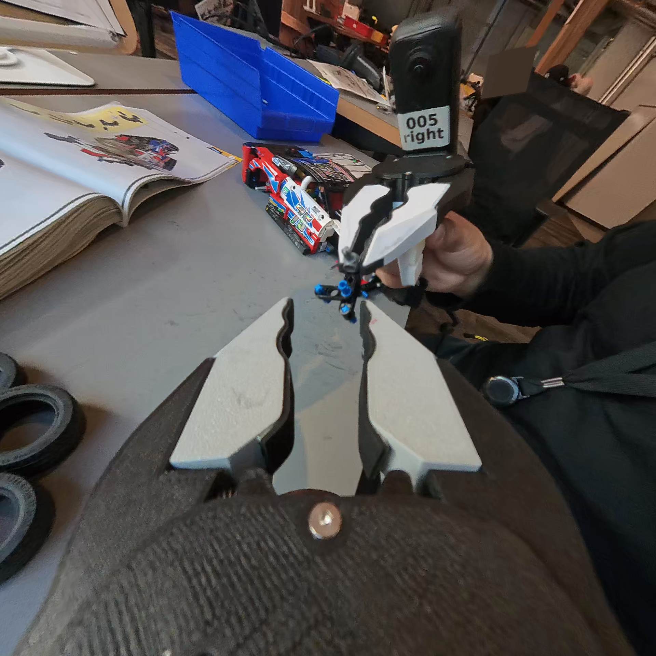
Is the model at [294, 199] nearer the camera than the small black-and-blue assembly at [342, 294], or is it the reverse?
A. the model
B. the small black-and-blue assembly
B.
Is the point at [208, 84] located more distant from the camera compared to the point at [396, 169]?
A. No
B. Yes
B.
how much deeper in the frame is the point at [154, 371] than the point at [144, 462]
A. 71.6 centimeters
B. 40.8 centimeters
C. 13.3 centimeters
D. 23.3 centimeters
C.
